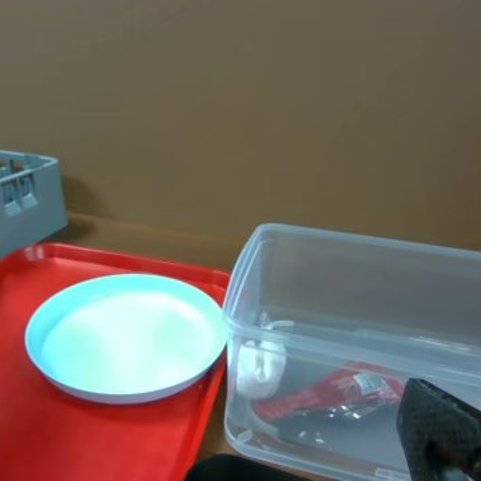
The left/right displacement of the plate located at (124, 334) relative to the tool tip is 0.065 meters to the left.
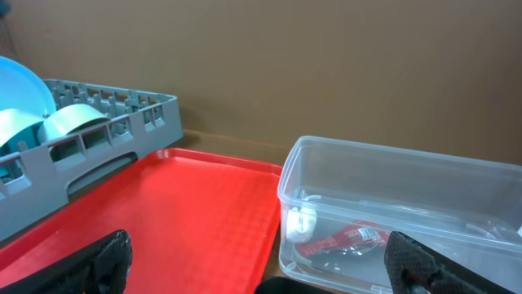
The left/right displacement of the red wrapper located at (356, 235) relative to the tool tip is 0.107 meters to the right.
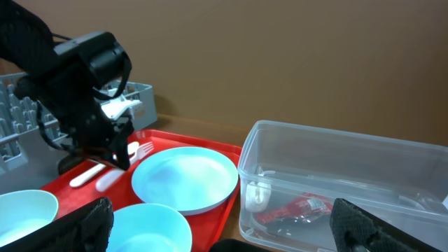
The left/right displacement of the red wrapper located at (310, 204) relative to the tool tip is 0.109 meters to the right.
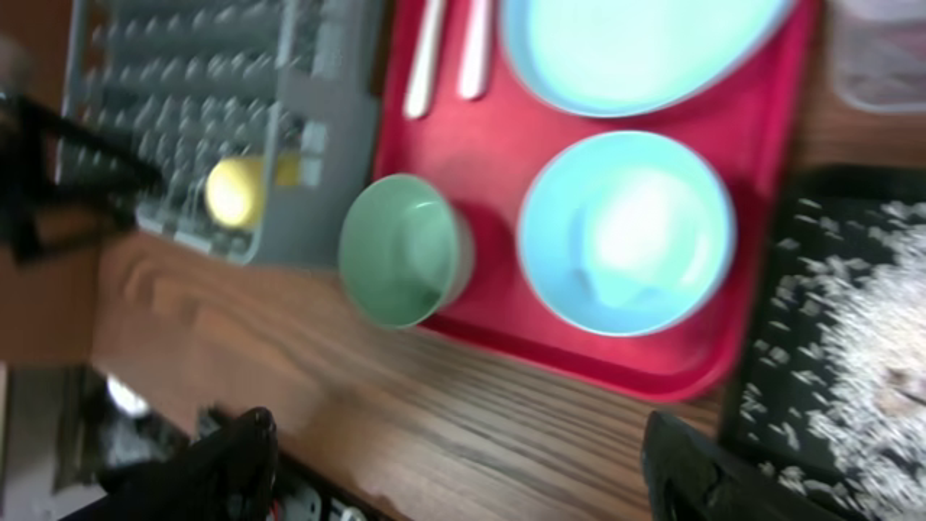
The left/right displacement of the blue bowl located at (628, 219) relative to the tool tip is 0.110 meters to the right.
